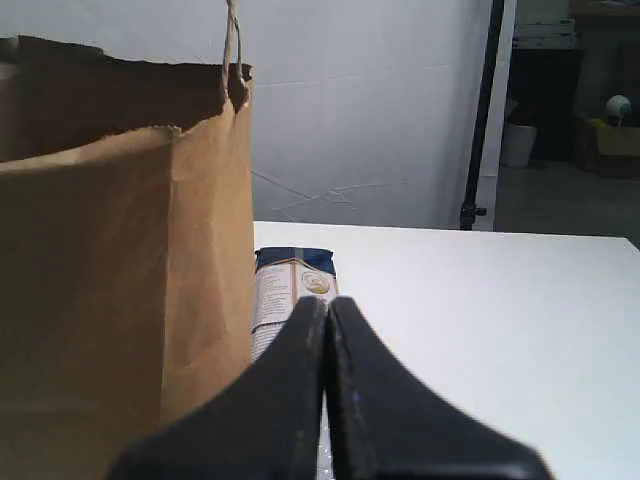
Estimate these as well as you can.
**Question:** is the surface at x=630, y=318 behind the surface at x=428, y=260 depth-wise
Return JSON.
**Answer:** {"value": false}

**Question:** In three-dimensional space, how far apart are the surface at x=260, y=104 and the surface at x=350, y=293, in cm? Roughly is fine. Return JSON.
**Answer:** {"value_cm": 43}

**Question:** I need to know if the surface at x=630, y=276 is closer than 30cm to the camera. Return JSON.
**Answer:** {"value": false}

